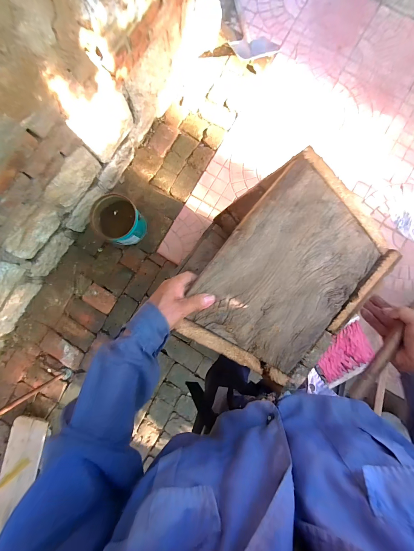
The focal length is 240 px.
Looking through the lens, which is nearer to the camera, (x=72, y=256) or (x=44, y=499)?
(x=44, y=499)

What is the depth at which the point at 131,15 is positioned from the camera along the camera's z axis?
2.991ft

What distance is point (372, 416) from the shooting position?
1.145 feet

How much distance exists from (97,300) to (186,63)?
1.57 m

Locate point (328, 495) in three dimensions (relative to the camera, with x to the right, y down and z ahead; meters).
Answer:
(0.102, 0.184, 0.197)

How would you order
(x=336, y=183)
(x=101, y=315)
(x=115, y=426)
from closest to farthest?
1. (x=115, y=426)
2. (x=336, y=183)
3. (x=101, y=315)

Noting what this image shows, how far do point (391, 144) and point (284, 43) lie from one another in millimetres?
940

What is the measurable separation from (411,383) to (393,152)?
1641 mm

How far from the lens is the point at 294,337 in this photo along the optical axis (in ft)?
1.47

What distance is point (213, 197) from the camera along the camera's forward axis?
4.786ft

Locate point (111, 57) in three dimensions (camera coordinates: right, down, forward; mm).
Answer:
(-386, -877, 948)

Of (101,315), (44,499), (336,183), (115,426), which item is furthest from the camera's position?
(101,315)

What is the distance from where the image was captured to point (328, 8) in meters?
1.52

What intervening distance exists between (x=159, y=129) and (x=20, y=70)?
86.2 cm

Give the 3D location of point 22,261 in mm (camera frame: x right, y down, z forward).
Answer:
(-937, -70, 1194)

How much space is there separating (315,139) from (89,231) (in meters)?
1.53

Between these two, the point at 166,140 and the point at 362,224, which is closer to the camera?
the point at 362,224

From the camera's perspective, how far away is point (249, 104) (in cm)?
150.0

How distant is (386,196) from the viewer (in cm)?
142.0

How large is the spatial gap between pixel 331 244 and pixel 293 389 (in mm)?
288

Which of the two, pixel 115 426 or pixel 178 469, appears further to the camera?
pixel 115 426

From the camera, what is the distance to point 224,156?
146.0cm

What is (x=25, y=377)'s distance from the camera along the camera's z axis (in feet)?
4.59
